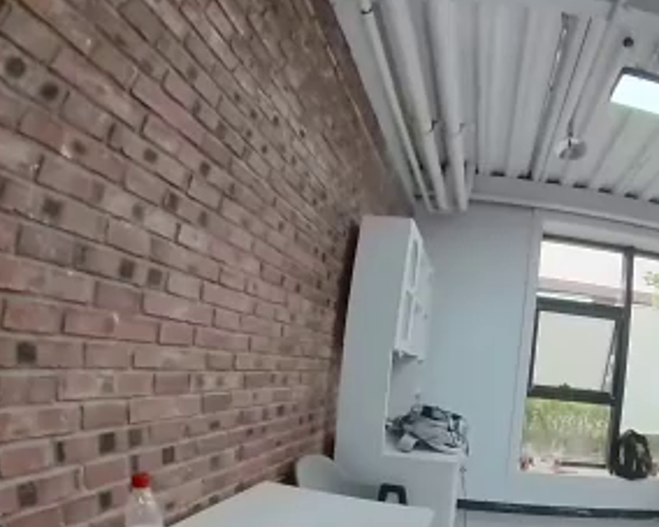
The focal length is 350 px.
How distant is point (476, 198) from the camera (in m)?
2.940

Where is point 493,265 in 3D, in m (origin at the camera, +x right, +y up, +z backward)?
(1.325, 0.034, -2.765)

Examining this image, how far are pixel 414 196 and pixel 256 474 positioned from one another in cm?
249.5

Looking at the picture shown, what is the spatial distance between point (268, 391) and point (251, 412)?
113 mm

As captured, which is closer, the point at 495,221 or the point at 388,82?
the point at 388,82

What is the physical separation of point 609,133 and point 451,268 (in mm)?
1606

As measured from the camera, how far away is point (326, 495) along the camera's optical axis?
3.319ft

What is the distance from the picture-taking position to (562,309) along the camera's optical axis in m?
2.674

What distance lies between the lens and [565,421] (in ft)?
7.752

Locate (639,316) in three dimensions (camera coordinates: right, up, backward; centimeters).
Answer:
(279.5, -32.0, -237.9)

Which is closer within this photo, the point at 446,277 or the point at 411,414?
the point at 411,414

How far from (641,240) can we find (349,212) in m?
2.735

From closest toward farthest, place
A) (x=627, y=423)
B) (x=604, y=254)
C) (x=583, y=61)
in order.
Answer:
1. (x=583, y=61)
2. (x=627, y=423)
3. (x=604, y=254)

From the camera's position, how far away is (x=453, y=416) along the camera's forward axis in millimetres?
1775

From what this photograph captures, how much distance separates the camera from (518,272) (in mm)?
2673

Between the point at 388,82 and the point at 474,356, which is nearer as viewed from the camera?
the point at 388,82

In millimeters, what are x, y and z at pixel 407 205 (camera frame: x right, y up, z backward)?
(606, 488, -2952)

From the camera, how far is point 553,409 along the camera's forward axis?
243.9cm

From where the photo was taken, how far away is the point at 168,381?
0.881 meters

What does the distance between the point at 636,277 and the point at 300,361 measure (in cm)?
316.0

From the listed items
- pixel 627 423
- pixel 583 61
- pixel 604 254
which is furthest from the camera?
pixel 604 254

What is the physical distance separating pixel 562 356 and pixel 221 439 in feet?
9.332

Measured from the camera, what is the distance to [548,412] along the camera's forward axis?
244.9 cm
